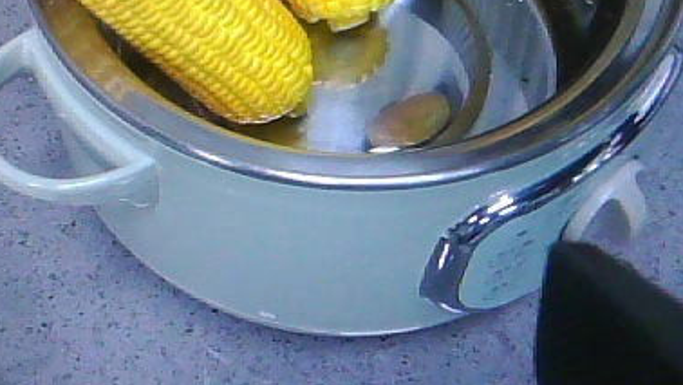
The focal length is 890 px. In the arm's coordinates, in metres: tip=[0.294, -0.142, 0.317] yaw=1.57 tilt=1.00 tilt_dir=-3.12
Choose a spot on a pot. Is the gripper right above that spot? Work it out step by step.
Pot: at (533, 17)
Where the gripper would land: below the picture
Error right in the picture ≈ 0.119 m
Error up in the picture ≈ 0.205 m
Picture right, in the arm's axes = (cos(yaw), sin(yaw)) = (cos(1.57), sin(1.57)) = (0.001, 1.000)
Picture up, in the arm's axes = (-sin(yaw), cos(yaw)) = (-1.000, 0.001)
Move = error right × picture right + error up × picture up = 0.119 × (0.001, 1.000) + 0.205 × (-1.000, 0.001) = (-0.205, 0.119) m
New position = tip + move = (0.294, -0.142) + (-0.205, 0.119) = (0.089, -0.023) m
Distance to move = √((-0.205)² + 0.119²) = 0.237 m
Lined up (within 0.02 m)? 0.237 ≥ 0.02, so no
